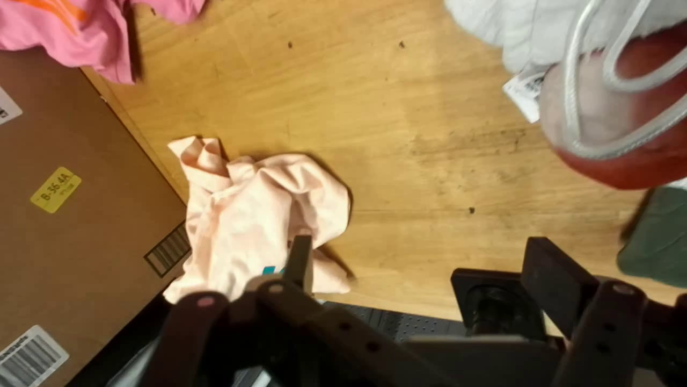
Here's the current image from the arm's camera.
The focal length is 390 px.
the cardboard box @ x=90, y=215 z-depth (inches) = 17.5
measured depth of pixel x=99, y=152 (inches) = 18.1
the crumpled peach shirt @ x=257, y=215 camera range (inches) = 14.4
